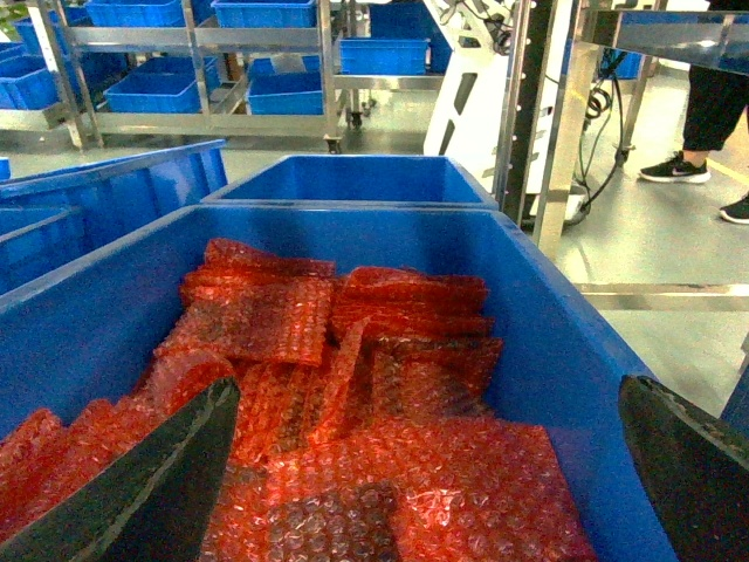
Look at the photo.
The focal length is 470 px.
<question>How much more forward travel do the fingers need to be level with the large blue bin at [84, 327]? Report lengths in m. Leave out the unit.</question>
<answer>0.186</answer>
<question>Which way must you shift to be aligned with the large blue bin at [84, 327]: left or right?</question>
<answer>left</answer>
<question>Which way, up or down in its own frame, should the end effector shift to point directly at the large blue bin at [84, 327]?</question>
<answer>down</answer>
